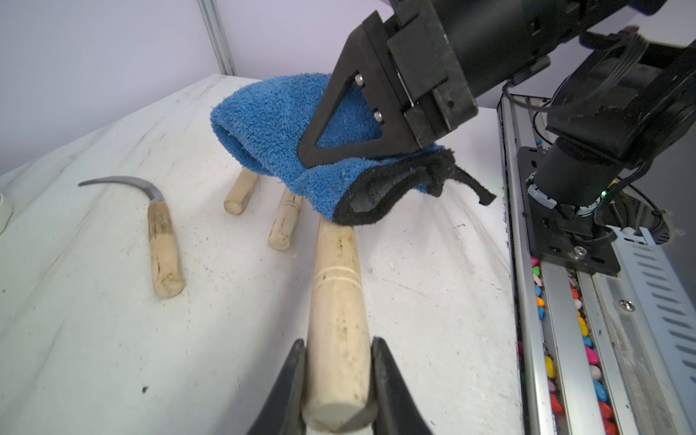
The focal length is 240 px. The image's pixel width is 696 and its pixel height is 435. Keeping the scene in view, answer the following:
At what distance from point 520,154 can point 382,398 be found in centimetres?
41.2

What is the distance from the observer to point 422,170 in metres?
0.147

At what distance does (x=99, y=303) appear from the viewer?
0.757 ft

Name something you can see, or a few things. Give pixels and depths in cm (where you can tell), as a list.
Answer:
- rag (270, 113): 16.3 cm
- held sickle (336, 287)

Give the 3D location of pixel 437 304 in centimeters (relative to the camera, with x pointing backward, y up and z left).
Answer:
(-21.9, -7.6, -8.5)

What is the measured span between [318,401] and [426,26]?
0.423 ft

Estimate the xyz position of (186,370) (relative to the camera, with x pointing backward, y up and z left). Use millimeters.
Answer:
(-191, -114, 122)

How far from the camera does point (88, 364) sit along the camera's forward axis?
19.6 centimetres

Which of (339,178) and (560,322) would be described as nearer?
(339,178)

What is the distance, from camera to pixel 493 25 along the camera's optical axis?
0.111 meters

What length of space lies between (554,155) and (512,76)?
7.93 inches

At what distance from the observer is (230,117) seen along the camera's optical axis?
17.2 cm

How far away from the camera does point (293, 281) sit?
0.785ft

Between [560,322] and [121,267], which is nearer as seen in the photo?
[560,322]

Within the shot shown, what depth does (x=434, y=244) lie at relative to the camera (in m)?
0.264

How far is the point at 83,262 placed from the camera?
0.860 ft

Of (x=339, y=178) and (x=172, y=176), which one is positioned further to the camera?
(x=172, y=176)

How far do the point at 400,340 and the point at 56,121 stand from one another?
65.4cm
